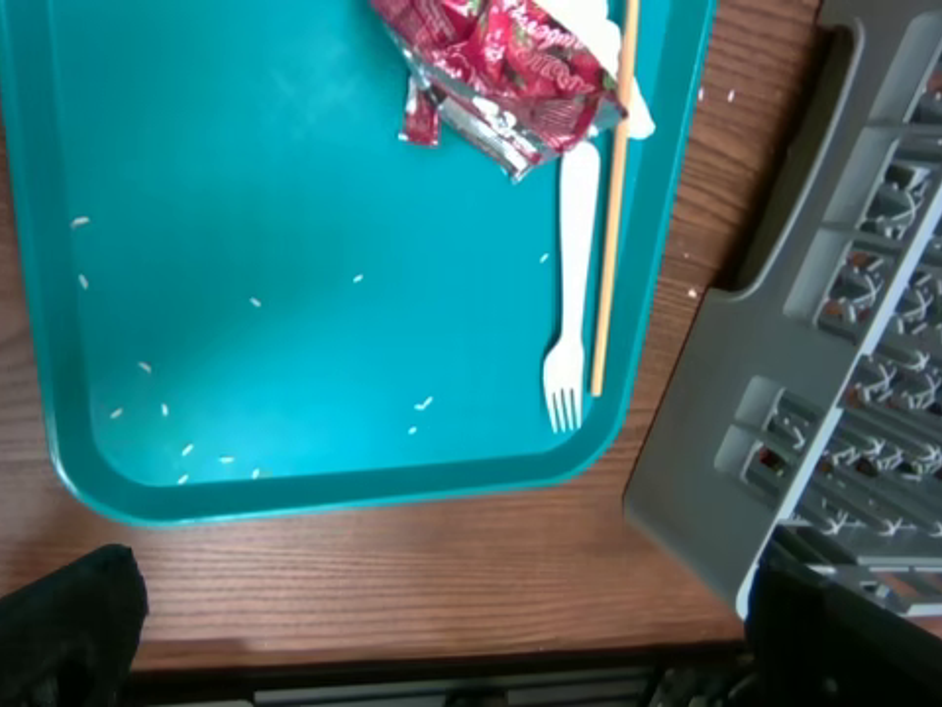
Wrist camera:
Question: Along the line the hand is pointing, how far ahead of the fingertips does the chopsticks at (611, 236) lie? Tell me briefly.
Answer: 26.2 cm ahead.

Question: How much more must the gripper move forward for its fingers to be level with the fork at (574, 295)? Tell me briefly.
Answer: 25.5 cm in the pointing direction.

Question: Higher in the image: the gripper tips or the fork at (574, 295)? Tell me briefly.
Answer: In the image, the fork at (574, 295) appears higher than the gripper tips.

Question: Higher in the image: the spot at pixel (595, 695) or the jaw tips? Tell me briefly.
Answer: In the image, the jaw tips appear higher than the spot at pixel (595, 695).

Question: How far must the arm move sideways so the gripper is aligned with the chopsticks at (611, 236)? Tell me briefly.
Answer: My estimate is 8.7 cm right.

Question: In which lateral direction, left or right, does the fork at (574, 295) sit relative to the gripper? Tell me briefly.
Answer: Right!

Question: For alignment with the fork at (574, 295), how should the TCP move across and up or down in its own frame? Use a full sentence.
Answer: It's 6.8 cm right and 5.1 cm down in the gripper's frame.

